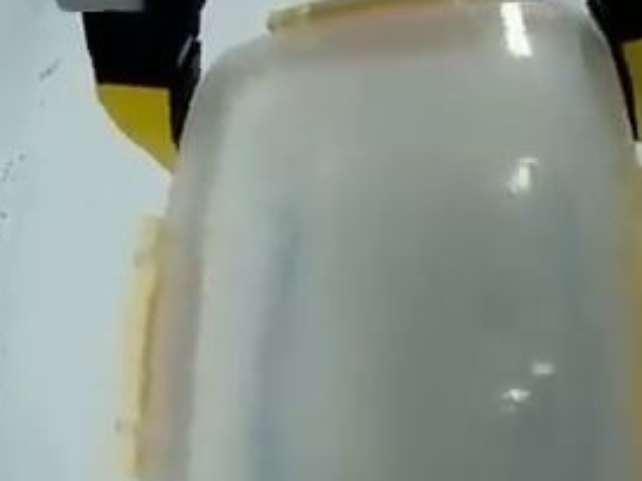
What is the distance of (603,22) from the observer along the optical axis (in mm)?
88

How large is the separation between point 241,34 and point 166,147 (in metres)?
0.144

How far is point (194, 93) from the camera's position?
0.409ft

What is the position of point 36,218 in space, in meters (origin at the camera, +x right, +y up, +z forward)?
(-0.172, 0.019, 0.266)

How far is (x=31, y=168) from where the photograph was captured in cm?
29.0

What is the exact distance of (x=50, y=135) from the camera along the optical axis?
0.293 meters

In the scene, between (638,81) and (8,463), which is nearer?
(638,81)

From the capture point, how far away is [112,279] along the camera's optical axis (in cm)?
22.0

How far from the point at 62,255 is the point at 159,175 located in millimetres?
72

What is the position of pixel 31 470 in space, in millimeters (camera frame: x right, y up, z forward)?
(-154, -109, 206)

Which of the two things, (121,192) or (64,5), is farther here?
(121,192)

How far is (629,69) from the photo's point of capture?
9.1 cm

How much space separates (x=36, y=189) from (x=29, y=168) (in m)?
0.027

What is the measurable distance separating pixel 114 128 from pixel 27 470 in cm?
18.8

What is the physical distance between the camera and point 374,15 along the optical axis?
12.2cm

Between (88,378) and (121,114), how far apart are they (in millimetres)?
139

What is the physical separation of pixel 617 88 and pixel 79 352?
0.768 ft

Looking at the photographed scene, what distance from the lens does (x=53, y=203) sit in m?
0.263

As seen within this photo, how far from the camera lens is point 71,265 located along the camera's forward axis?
0.237m

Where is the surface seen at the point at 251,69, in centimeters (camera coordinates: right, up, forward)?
(-2.0, 4.8, 13.4)
